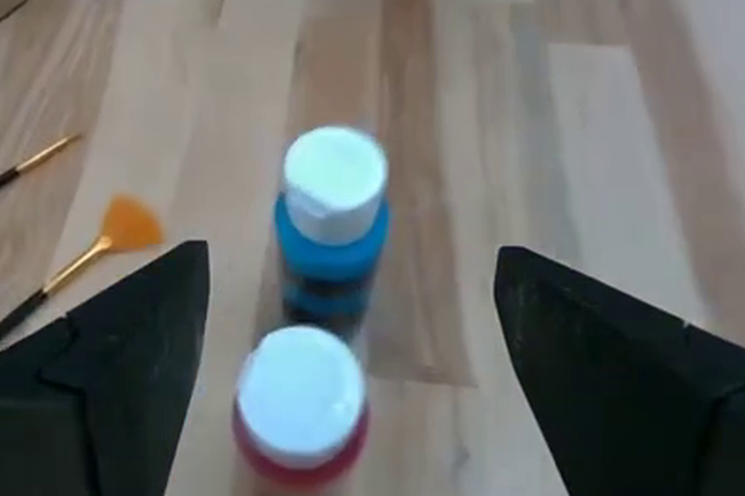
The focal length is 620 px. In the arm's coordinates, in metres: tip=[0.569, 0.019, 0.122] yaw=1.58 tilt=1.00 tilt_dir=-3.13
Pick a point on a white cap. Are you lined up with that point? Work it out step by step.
White cap: at (300, 398)
Going straight down, the gripper lands at: (346, 335)
Error right in the picture ≈ -0.010 m
Error up in the picture ≈ -0.013 m
Picture right, in the arm's axes = (cos(yaw), sin(yaw)) = (cos(1.58), sin(1.58)) = (-0.009, 1.000)
Picture up, in the arm's axes = (-sin(yaw), cos(yaw)) = (-1.000, -0.009)
Move = error right × picture right + error up × picture up = -0.010 × (-0.009, 1.000) + (-0.013) × (-1.000, -0.009) = (0.013, -0.010) m
Target = tip + move = (0.569, 0.019) + (0.013, -0.010) = (0.582, 0.009) m
Length of the move = √(0.013² + (-0.010)²) = 0.016 m
Lined up (within 0.02 m)? 0.016 < 0.02, so yes
